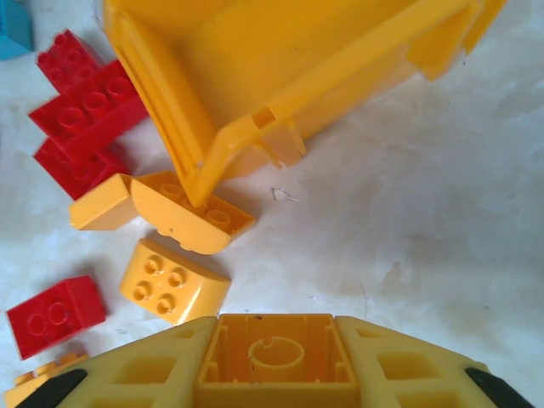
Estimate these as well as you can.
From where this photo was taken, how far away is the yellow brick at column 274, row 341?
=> 3.4in.
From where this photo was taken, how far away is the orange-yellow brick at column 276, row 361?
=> 3.3in.
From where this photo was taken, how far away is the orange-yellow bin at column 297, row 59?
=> 7.8in.
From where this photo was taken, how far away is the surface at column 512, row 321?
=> 6.5in.
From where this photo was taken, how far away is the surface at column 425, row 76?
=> 7.2in.
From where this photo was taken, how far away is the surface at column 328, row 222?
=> 7.4in.
